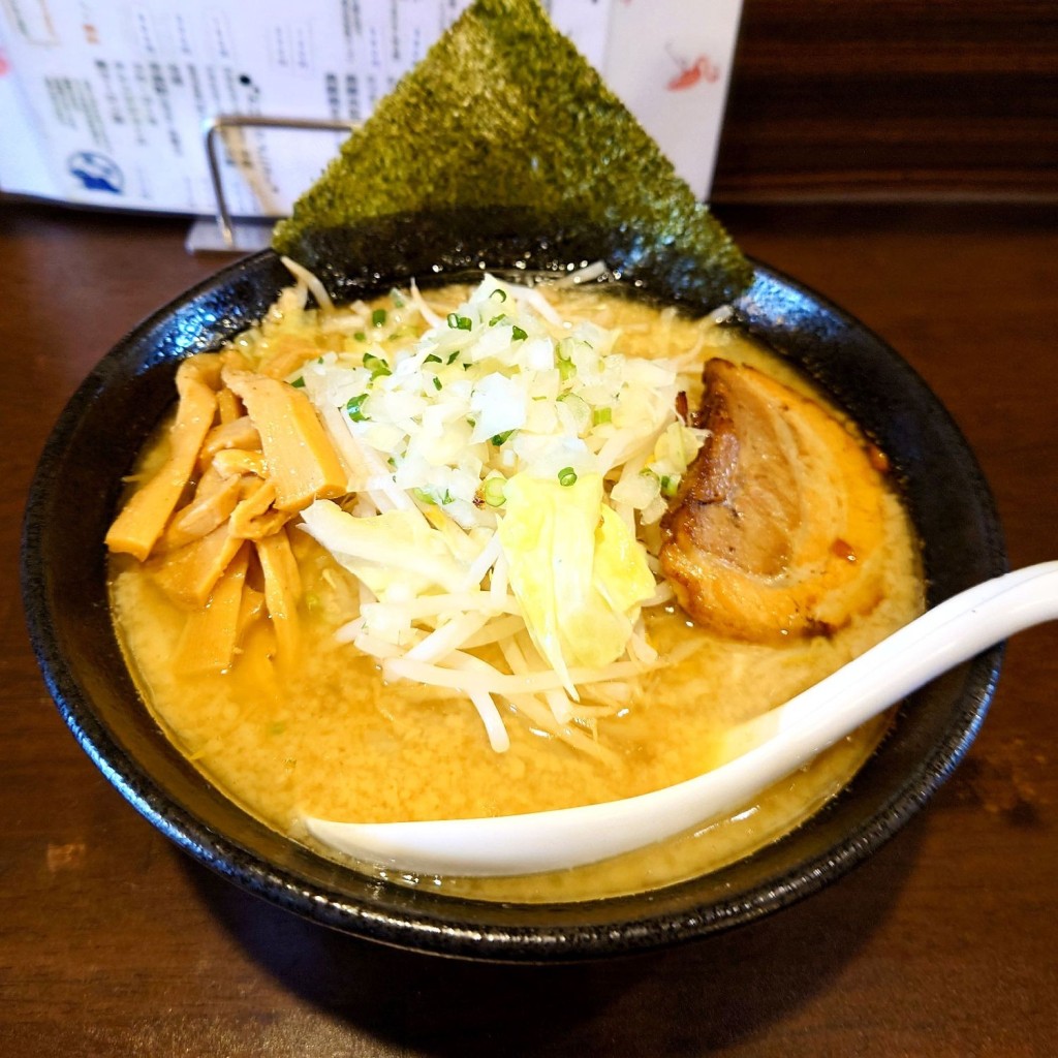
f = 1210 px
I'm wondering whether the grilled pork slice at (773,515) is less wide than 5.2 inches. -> yes
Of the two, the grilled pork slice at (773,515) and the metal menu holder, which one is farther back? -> the metal menu holder
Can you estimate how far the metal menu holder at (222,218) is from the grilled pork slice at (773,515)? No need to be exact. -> about 9 inches
